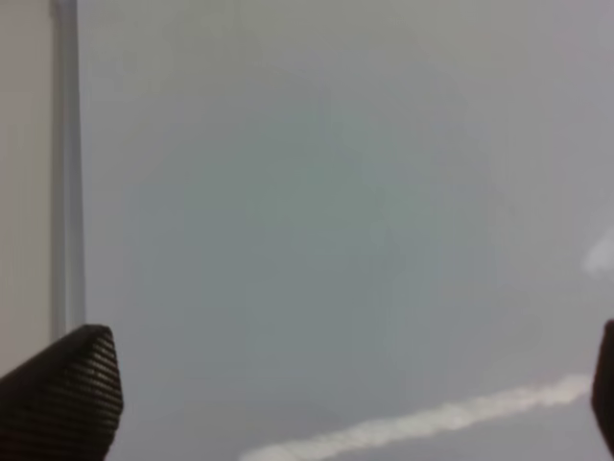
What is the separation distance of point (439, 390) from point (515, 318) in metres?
0.078

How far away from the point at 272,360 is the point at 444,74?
0.900 ft

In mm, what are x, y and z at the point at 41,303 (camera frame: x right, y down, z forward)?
(-186, 47, 404)

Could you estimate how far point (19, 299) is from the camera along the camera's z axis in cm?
39.7

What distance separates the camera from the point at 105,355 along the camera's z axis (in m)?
0.121

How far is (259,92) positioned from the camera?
46.4 centimetres

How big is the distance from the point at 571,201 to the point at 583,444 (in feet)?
0.590

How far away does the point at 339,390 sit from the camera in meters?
0.384

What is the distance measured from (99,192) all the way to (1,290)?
92 mm

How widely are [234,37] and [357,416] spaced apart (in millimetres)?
311

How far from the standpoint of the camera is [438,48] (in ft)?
1.627

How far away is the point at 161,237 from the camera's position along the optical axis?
414 millimetres

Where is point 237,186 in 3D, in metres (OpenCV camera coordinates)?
(-0.056, -0.035, 0.434)

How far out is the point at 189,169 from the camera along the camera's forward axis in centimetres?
43.6

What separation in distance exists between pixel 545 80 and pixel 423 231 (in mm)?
182

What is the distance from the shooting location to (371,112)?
46.7 cm

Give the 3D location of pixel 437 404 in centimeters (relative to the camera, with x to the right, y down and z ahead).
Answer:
(8.3, 11.2, 38.6)

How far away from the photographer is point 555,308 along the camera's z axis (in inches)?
16.58
